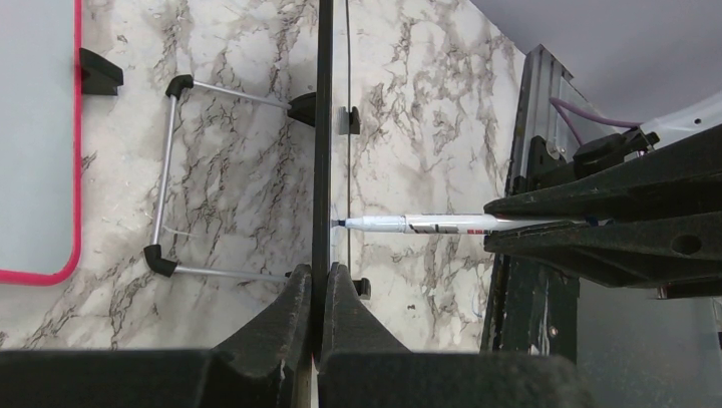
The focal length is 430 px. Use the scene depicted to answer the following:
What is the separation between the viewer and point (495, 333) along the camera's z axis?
45.1 cm

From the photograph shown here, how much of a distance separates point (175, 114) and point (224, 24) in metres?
0.11

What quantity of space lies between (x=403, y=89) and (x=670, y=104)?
1.808 ft

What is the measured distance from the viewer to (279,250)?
34.4 centimetres

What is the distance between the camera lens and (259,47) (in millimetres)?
407

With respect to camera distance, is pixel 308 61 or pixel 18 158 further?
pixel 308 61

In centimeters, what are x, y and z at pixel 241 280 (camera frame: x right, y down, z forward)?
(-8.9, 5.7, 31.7)

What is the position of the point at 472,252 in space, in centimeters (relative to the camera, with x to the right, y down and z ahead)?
(12.1, 5.3, 47.5)

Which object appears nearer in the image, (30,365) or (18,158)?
(30,365)

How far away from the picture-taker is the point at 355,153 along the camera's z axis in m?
0.43

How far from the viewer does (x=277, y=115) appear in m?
0.39

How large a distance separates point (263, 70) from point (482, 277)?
307 millimetres

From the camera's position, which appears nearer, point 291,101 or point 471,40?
point 291,101

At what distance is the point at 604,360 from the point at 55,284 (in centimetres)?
58.2

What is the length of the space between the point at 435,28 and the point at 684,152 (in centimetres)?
46.8

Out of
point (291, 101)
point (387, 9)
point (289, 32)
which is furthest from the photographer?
point (387, 9)

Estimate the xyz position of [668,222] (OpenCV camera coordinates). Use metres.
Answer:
(0.125, 0.007, 0.180)

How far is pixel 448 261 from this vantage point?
0.45 metres

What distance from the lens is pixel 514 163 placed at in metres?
0.59

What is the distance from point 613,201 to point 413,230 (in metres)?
0.09

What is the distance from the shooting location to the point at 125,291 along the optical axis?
10.61 inches

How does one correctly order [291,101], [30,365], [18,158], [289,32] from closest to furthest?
[30,365] < [18,158] < [291,101] < [289,32]

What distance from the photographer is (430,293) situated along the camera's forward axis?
41.8 cm
